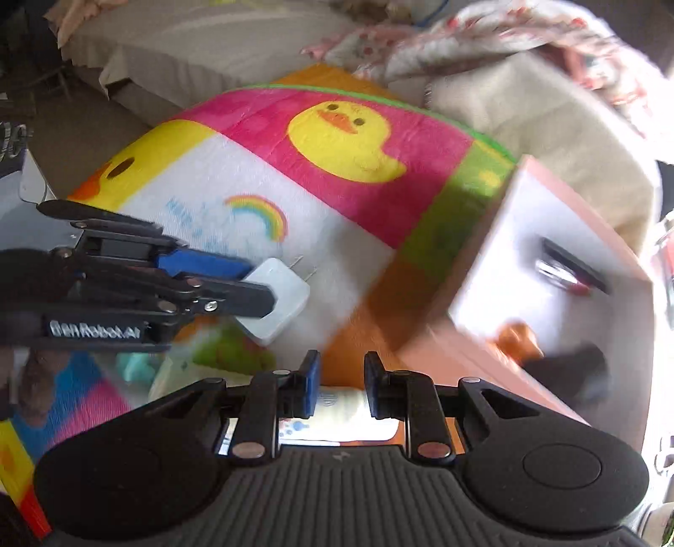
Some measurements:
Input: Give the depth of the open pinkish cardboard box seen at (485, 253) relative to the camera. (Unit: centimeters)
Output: 16 centimeters or so.
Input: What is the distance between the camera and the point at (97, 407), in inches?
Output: Approximately 6 inches.
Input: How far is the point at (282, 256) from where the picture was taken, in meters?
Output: Around 0.21 meters.
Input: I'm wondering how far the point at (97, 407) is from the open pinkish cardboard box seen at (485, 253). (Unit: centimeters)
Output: They're about 25 centimeters apart.
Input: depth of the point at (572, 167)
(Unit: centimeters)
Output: About 29 centimeters.
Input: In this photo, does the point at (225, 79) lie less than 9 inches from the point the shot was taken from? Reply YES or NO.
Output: NO
